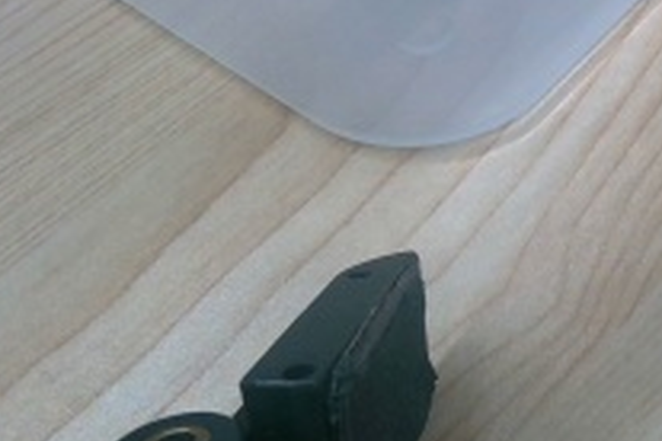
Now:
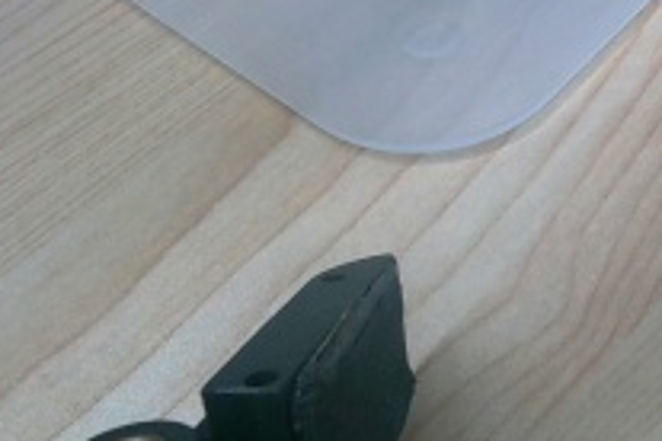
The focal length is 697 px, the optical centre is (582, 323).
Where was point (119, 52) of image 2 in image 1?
[116, 53]
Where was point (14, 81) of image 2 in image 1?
[11, 82]
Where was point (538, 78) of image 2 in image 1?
[531, 75]
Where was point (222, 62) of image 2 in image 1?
[218, 62]
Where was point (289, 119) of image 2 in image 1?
[285, 117]
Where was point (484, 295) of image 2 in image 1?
[479, 288]
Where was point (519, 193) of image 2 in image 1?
[513, 188]
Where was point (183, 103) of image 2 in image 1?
[180, 103]
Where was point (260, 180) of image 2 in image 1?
[257, 177]
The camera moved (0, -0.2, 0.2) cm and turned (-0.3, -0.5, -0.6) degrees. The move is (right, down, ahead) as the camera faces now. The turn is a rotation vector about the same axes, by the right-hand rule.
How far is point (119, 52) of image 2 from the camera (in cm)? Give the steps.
Same point in image 1: (116, 53)
Lens distortion: small
Corrected for the turn = (116, 53) rotated by (0.3, 0.5, 0.6) degrees = (127, 46)
Disparity in x = 127 − 119 = 8 px, too small to triangulate
Estimated depth ≈ 13.6 cm
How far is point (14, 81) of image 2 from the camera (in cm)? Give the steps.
Same point in image 1: (11, 82)
Lens distortion: too large to triangulate
Estimated depth ≈ 13.2 cm
